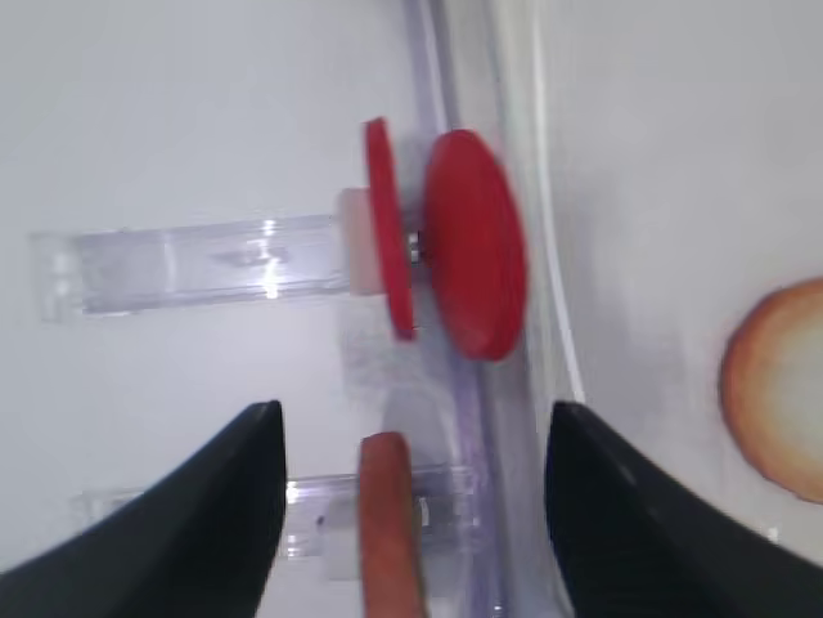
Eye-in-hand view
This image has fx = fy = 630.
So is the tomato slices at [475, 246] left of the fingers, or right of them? Right.
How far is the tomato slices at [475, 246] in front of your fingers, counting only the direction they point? Roughly 8.6 centimetres.
